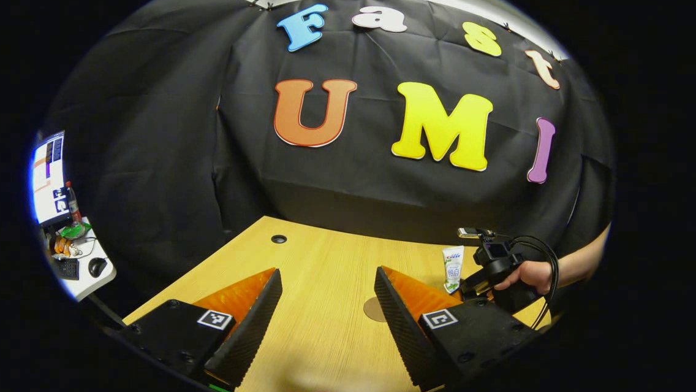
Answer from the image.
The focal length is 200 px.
the surface at <285, 287>/the desktop at <321, 273> farther from lens: the desktop at <321, 273>
nearer the camera, the surface at <453, 249> or the surface at <352, 86>: the surface at <453, 249>
nearer to lens (the surface at <323, 164> / the surface at <298, 319>): the surface at <298, 319>
measured depth of the surface at <405, 138>: 603 millimetres
depth of the surface at <345, 72>: 564 millimetres
distance between the desktop at <321, 273> and the surface at <352, 86>: 672 millimetres
